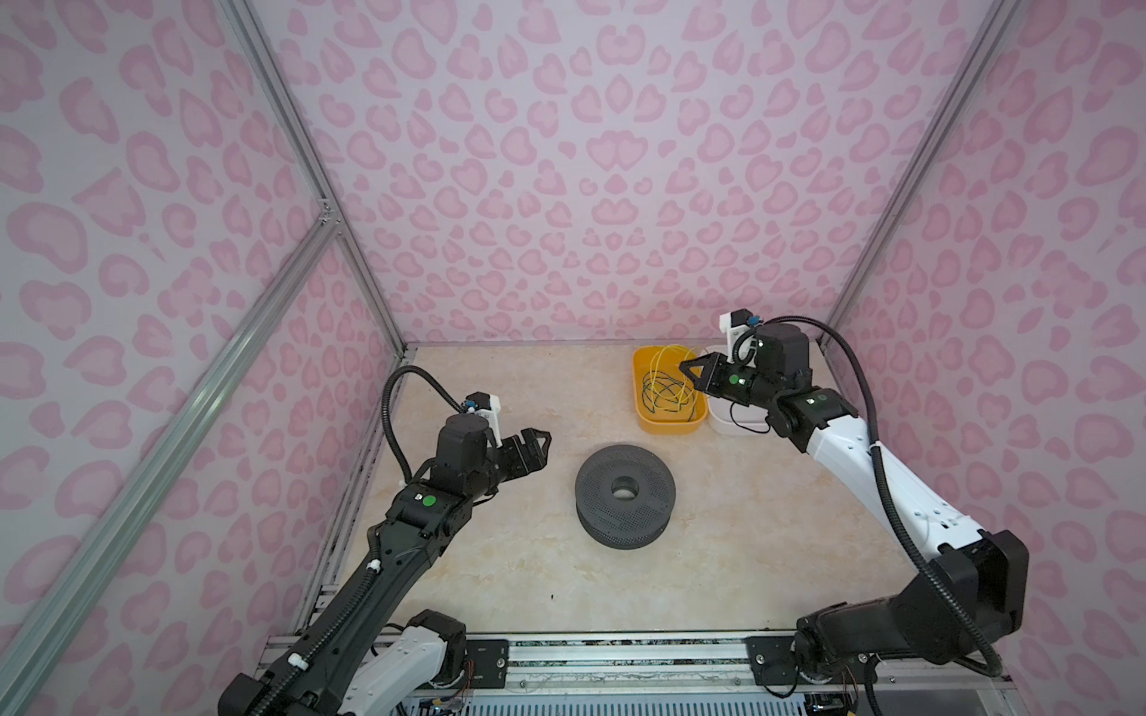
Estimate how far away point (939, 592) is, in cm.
39.0
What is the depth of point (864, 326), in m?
1.11
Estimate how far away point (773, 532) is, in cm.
89.6
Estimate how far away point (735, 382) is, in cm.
68.3
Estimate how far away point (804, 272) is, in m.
1.11
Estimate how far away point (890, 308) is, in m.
1.01
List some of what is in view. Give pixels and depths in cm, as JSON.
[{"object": "dark grey cable spool", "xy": [634, 524], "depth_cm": 83.7}]
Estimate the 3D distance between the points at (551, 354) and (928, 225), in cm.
88.2
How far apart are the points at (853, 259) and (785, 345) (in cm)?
66.0
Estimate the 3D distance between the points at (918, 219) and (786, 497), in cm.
63.7
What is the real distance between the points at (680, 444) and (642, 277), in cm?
42.0
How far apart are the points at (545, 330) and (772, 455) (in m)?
0.66
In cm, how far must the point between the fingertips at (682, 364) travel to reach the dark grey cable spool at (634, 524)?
31.1
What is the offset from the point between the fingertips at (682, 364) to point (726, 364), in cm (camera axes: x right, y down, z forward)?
5.0, 0.2, -9.1
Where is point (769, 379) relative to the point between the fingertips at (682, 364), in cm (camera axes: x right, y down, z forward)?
9.5, 2.7, -15.0
